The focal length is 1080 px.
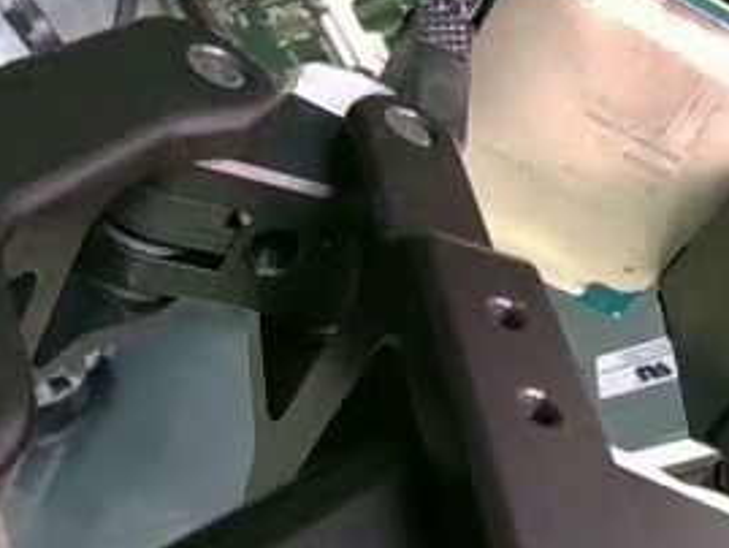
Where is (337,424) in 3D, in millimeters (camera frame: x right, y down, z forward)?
(-2, 13, 95)

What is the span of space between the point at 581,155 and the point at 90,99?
0.240 ft

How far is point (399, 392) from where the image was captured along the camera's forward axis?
0.090m

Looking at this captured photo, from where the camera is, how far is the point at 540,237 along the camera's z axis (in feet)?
0.506

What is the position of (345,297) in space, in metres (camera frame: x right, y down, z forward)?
(-0.002, 0.002, 0.112)

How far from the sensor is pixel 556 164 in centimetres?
14.6

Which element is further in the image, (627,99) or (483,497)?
(627,99)

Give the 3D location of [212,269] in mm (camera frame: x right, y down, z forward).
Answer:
(-14, -1, 106)

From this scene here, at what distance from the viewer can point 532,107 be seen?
14.1cm

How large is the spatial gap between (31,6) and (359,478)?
13.14 inches

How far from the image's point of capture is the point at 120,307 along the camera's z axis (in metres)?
0.103

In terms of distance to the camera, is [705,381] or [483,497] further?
[705,381]

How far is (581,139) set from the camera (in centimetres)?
14.3

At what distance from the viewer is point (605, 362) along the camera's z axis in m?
0.281

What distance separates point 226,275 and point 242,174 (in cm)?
1.0

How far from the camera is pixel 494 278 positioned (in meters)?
0.090

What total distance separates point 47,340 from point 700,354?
3.25 inches

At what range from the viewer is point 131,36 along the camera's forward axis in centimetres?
10.3
